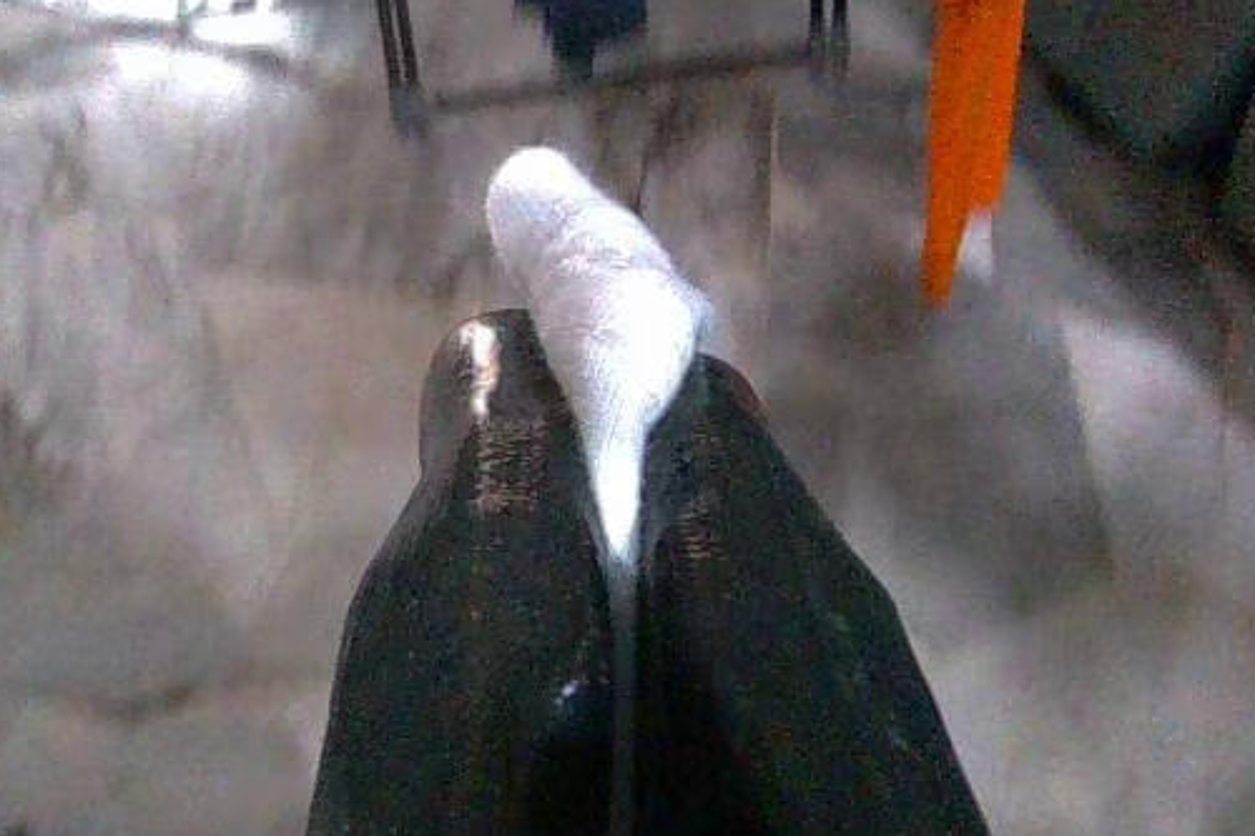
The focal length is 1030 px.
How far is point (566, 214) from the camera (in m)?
0.080
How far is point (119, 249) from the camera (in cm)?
116.2
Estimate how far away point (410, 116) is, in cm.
127.0
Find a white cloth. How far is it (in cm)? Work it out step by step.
Pixel: (588, 297)
Edge pixels: (551, 364), (705, 304)
Size in the image = sqrt((705 - 551)**2 + (364 - 304)**2) = 165 px
True size ~ 1.2 cm
Distance from the camera = focal length * true size / size in the image = 1030 * 1.2 / 165 = 7.5 cm
